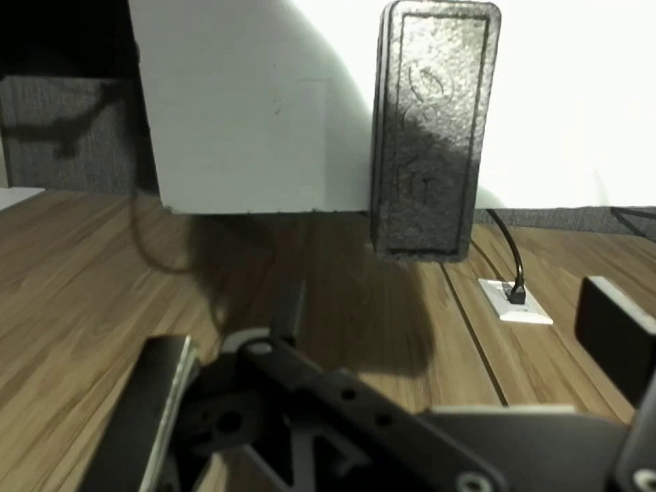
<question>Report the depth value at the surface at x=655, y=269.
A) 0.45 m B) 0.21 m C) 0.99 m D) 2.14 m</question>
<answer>C</answer>
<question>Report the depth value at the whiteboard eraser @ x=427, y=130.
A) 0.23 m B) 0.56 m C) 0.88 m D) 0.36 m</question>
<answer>A</answer>
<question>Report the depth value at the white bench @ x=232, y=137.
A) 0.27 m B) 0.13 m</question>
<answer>A</answer>
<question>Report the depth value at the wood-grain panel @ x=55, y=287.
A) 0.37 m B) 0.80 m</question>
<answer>B</answer>
